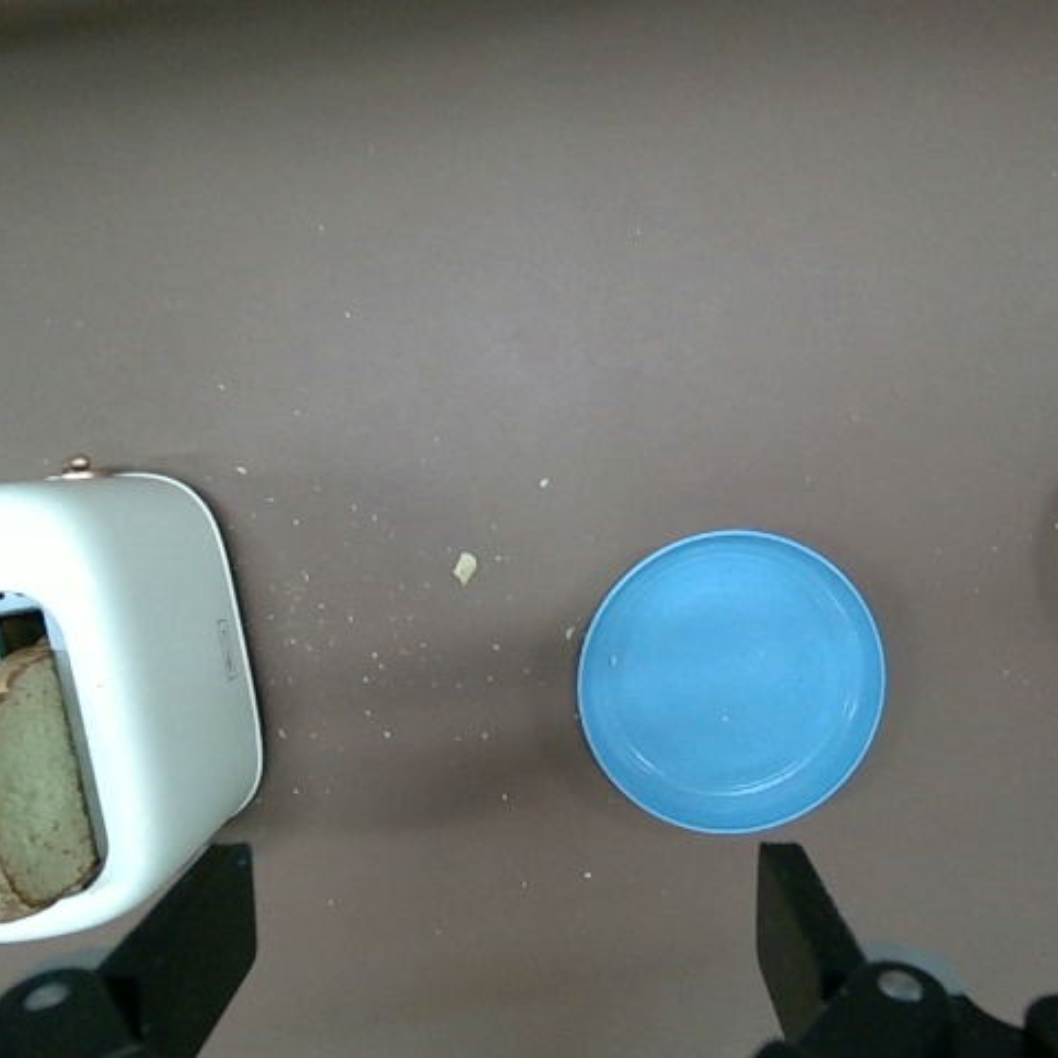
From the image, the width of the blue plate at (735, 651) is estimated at 7.8 in.
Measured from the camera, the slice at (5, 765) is 14.0 in away.
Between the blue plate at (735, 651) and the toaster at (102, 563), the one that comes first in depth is the toaster.
